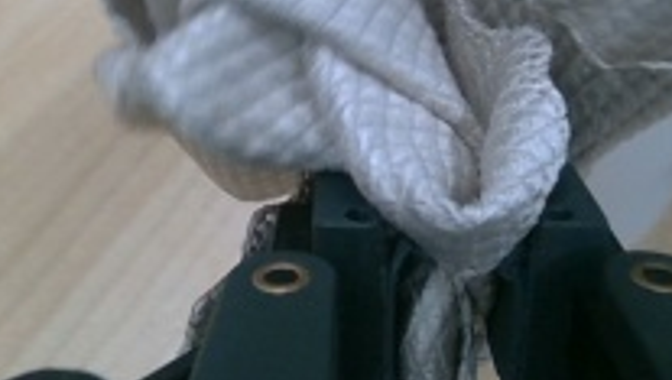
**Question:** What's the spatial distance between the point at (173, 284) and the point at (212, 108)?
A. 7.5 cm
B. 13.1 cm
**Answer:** B.

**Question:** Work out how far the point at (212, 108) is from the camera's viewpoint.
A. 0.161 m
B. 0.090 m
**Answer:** B.

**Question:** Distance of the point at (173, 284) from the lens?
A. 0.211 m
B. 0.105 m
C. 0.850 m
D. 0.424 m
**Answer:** A.

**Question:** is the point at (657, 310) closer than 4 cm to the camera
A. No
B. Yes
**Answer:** A.

